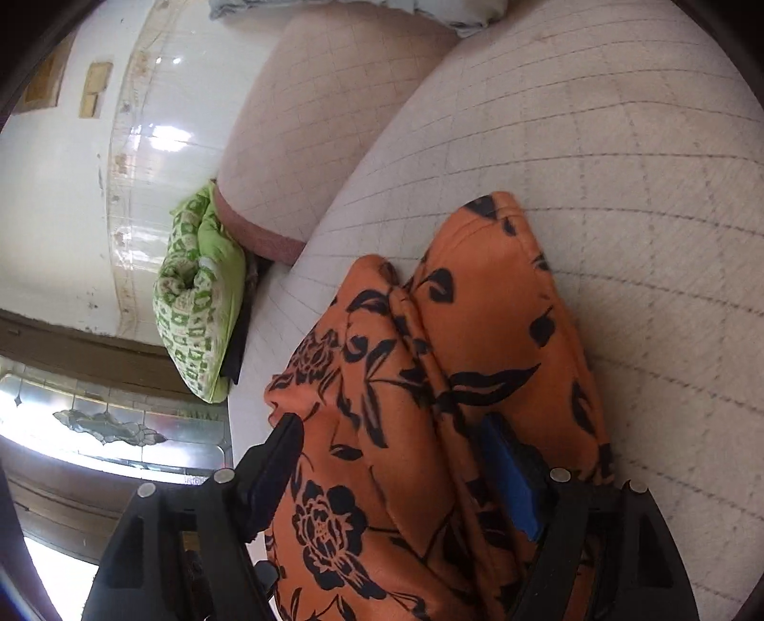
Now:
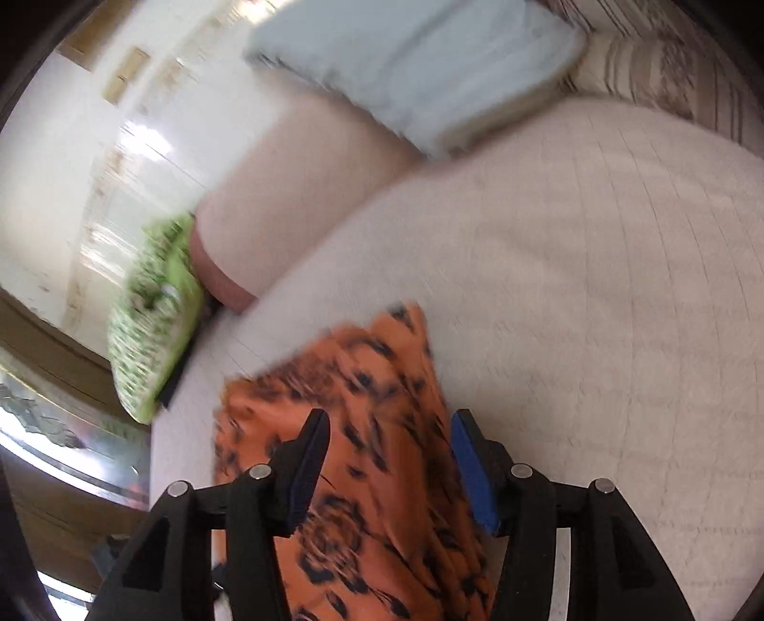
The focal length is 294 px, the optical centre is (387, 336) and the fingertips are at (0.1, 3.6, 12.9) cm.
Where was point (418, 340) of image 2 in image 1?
[522, 244]
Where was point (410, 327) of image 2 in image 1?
[508, 228]
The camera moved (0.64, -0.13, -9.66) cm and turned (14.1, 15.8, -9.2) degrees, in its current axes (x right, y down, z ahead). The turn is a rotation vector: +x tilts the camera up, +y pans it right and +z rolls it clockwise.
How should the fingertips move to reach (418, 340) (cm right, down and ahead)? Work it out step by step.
Same point in image 1: (522, 244)
Lens distortion: too large to triangulate
Depth by eye ~ 23.5 cm
Right of the camera = (x - centre x) * depth / focal length = (418 - 387) * 23.5 / 294 = 2.5 cm
Down from the camera = (y - centre y) * depth / focal length = (340 - 336) * 23.5 / 294 = 0.3 cm
Offset = (right, down, depth) - fingertips = (2.5, 0.3, 23.5) - (0.1, 3.6, 12.9) = (2.4, -3.3, 10.6) cm
Between the fingers? no
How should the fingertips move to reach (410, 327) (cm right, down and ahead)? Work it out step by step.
Same point in image 1: (508, 228)
Lens distortion: too large to triangulate
Depth by eye ~ 24.2 cm
Right of the camera = (x - centre x) * depth / focal length = (410 - 387) * 24.2 / 294 = 1.9 cm
Down from the camera = (y - centre y) * depth / focal length = (327 - 336) * 24.2 / 294 = -0.7 cm
Offset = (right, down, depth) - fingertips = (1.9, -0.7, 24.2) - (0.1, 3.6, 12.9) = (1.8, -4.3, 11.3) cm
Between the fingers? no
